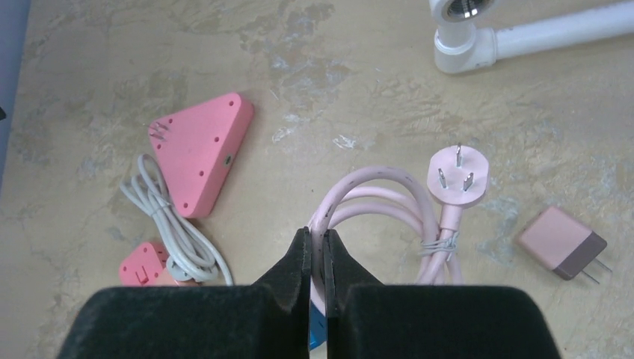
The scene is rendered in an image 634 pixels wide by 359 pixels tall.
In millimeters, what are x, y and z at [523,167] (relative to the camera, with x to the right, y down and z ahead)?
(175, -14, 281)

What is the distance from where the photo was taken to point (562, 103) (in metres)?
0.278

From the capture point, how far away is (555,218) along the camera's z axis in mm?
246

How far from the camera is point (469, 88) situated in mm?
307

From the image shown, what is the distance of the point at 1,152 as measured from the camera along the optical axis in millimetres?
562

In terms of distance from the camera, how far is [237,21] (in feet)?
1.377

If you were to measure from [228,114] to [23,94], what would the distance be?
0.478 meters

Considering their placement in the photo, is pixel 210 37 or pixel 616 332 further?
pixel 210 37

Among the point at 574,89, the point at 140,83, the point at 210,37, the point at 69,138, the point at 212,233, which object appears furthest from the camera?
the point at 69,138

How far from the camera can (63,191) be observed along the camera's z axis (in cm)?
49.1

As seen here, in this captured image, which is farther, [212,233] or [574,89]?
[212,233]

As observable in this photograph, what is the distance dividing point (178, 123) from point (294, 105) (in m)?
0.143

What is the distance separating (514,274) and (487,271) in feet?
0.070

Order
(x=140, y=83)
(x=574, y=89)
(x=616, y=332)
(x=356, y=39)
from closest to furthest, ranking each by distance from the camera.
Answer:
(x=616, y=332) → (x=574, y=89) → (x=356, y=39) → (x=140, y=83)

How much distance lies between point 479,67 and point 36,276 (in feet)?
2.151

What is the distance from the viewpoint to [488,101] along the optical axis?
29.9cm

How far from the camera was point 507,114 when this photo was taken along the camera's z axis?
0.292 meters

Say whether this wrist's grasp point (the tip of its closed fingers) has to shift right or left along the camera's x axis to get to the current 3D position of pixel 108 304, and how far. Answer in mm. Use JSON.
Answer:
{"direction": "left", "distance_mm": 20}

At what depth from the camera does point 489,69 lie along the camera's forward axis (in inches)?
11.93

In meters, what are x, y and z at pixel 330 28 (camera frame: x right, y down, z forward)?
(0.009, -0.177, 0.369)

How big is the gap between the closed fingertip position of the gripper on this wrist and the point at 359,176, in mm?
35

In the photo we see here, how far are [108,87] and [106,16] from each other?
128mm

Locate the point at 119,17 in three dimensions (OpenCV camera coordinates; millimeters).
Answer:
(-320, -262, 506)

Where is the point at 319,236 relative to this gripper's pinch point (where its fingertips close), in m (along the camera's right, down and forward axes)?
(0.000, -0.005, -0.016)

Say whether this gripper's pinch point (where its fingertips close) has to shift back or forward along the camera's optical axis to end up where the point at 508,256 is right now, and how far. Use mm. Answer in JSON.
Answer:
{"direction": "forward", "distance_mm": 127}

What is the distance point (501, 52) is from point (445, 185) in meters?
0.203
